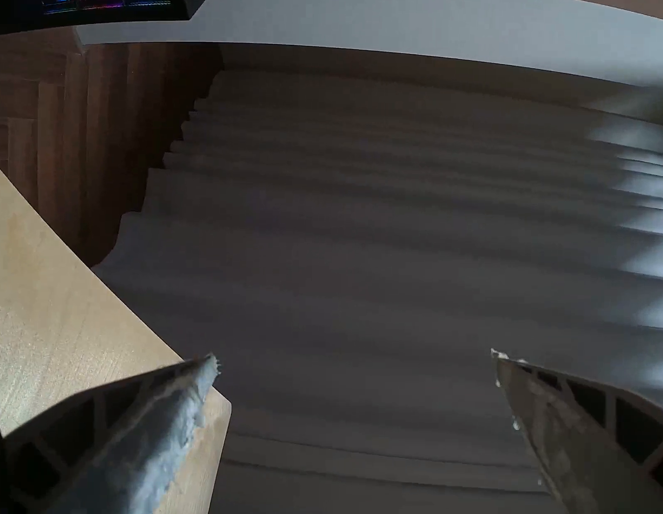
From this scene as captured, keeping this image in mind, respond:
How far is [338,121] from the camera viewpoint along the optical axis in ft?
6.04

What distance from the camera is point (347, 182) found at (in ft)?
5.35

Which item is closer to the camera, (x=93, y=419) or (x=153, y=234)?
(x=93, y=419)

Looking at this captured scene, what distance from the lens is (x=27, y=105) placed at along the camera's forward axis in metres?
1.00

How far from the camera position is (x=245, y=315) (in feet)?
4.31

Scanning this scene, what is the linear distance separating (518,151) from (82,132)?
1721mm

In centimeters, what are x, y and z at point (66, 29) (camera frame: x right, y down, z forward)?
(-78.1, -65.8, 107.0)

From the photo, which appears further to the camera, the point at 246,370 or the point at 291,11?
the point at 246,370

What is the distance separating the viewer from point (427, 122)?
1.86 metres

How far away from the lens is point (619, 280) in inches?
53.86

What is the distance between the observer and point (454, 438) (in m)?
1.11

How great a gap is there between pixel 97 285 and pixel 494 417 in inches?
45.29

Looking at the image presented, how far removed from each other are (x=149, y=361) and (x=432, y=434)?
3.081 ft

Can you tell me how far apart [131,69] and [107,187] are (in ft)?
1.45

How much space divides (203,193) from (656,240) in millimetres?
1870

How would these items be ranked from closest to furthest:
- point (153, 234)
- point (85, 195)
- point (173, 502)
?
1. point (173, 502)
2. point (85, 195)
3. point (153, 234)

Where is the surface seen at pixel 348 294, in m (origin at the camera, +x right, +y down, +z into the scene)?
(0.053, 0.125, 1.347)

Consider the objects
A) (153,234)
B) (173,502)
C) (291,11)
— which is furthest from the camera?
(153,234)

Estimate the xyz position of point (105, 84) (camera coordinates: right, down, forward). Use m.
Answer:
(-0.769, -0.580, 1.310)

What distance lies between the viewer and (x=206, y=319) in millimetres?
1307

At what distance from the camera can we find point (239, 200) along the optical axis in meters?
1.59

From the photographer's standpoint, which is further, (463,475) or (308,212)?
(308,212)

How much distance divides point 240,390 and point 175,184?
2.957 feet
